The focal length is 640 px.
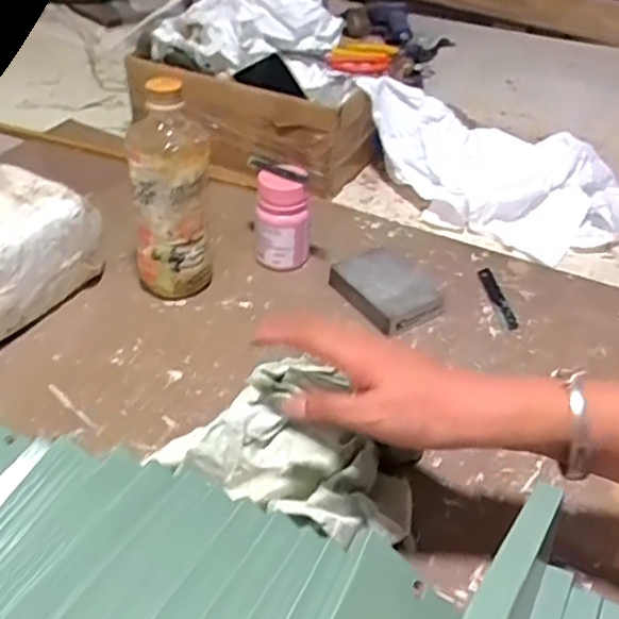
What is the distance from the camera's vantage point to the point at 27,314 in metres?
0.590

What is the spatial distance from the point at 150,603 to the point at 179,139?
413mm

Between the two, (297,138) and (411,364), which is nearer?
(411,364)

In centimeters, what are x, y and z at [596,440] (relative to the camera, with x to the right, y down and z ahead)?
(16.0, 7.3, 35.7)

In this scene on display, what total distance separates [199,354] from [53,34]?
3.259 ft

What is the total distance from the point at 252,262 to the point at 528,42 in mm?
1028

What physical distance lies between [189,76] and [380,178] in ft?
0.953

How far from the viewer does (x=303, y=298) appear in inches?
26.05

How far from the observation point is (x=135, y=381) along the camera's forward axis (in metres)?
0.565

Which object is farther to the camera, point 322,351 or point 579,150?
point 579,150

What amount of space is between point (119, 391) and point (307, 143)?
1.362 feet

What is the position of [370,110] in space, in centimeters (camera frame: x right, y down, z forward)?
(8.2, -26.8, 85.8)

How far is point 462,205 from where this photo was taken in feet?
2.587

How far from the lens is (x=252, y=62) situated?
3.072 ft

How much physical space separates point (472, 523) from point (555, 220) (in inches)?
18.31

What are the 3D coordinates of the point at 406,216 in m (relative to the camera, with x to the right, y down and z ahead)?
(0.127, -0.122, 0.835)

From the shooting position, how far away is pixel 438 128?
83.4 cm

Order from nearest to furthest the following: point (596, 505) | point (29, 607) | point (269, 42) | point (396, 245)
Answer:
point (29, 607), point (596, 505), point (396, 245), point (269, 42)

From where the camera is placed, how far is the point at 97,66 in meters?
1.173

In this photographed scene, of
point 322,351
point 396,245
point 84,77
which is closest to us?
point 322,351

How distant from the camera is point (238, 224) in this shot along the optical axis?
78.0cm

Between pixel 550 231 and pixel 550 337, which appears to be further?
pixel 550 231

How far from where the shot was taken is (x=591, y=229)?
0.790m
